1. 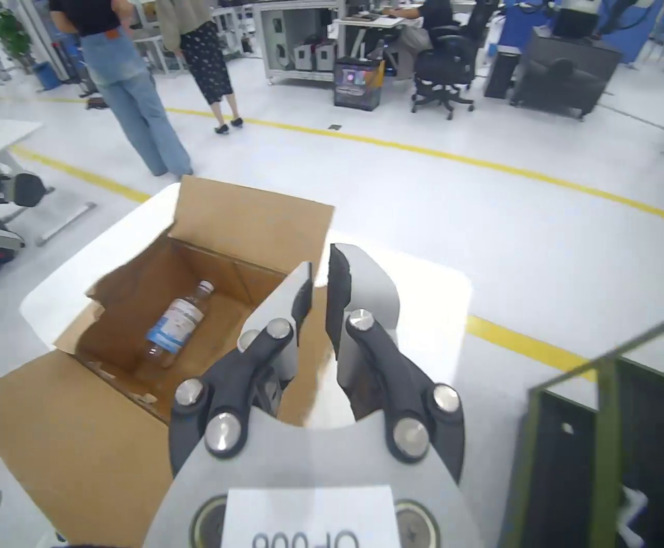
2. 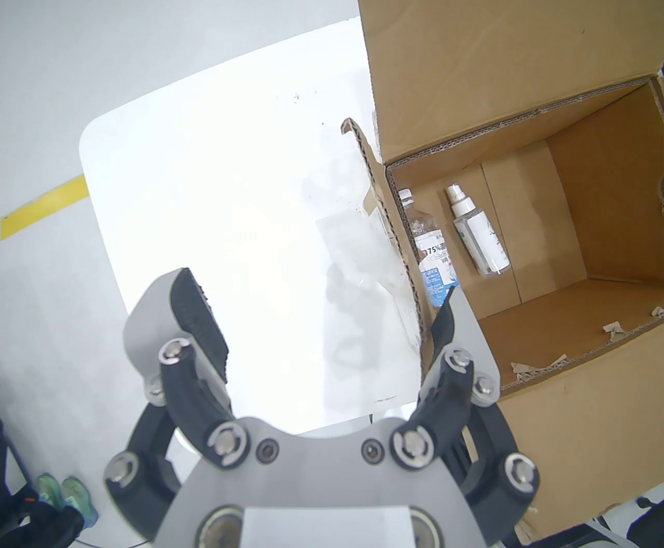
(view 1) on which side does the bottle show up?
left

